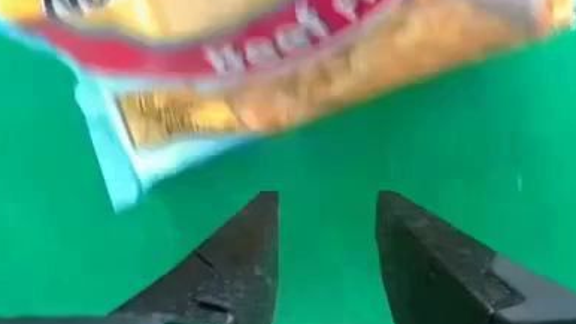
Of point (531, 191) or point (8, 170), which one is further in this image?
point (8, 170)

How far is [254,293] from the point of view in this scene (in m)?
0.072

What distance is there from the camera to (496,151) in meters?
0.129

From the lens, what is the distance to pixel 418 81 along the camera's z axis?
0.130 metres

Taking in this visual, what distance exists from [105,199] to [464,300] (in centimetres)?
11.3

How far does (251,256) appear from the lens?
0.243 feet

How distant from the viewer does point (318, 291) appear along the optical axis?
5.45 inches

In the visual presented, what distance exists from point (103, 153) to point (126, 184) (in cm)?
1.2

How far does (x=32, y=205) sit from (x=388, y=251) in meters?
0.112

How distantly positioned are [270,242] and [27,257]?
0.336 feet

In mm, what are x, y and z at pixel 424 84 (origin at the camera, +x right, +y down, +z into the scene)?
(37, -21, 130)

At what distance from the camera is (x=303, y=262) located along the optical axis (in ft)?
0.454

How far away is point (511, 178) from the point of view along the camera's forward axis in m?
0.129

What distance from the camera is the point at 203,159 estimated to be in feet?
0.461

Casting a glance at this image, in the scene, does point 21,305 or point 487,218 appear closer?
point 487,218

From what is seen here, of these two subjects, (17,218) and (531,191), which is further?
(17,218)

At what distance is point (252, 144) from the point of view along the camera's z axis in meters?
0.139

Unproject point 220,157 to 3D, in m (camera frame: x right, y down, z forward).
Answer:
(-0.020, -0.001, 0.140)

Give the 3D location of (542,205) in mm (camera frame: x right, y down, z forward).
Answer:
(68, 11, 128)

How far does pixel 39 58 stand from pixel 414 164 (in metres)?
0.116

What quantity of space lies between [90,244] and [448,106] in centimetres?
11.2
